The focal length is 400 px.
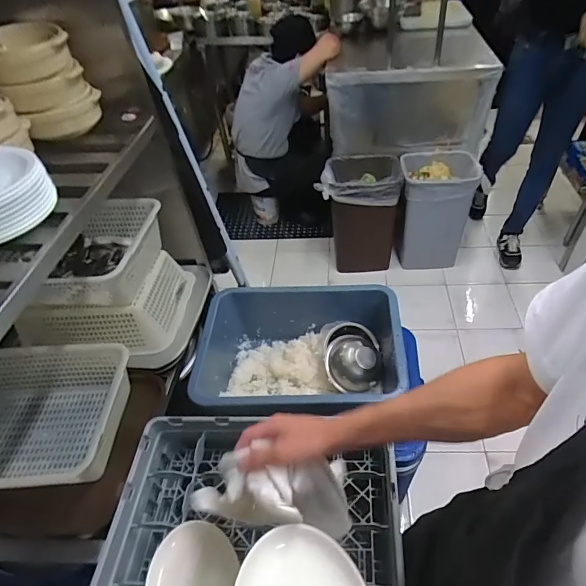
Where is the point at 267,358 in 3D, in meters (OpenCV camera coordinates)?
(-0.066, 0.204, 1.174)

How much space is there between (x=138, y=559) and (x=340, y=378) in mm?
604

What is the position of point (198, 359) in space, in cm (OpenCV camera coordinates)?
(-26.0, 20.0, 115.5)

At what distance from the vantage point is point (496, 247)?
2208mm

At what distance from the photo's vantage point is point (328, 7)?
2.49m

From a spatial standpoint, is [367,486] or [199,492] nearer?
[199,492]

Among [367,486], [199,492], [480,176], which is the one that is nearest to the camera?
[199,492]

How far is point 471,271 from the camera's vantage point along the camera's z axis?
214.1cm

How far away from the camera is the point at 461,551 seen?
33.9cm

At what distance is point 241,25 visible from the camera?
251.7 centimetres

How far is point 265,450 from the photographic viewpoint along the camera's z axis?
1.573 feet

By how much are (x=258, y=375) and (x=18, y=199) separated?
69.4cm

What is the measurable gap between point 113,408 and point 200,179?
0.67m

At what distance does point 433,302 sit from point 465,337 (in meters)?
0.25

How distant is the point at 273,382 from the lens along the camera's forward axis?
3.783 ft

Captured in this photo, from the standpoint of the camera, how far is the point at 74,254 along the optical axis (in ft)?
3.65

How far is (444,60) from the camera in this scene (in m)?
1.82

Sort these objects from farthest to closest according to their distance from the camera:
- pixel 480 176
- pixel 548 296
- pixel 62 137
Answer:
pixel 480 176 → pixel 62 137 → pixel 548 296

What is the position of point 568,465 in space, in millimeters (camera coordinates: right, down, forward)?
(180, 113, 226)

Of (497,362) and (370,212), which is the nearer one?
(497,362)

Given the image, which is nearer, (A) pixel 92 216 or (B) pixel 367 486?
(B) pixel 367 486

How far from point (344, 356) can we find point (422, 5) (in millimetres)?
2171

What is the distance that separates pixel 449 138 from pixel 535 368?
6.293 ft
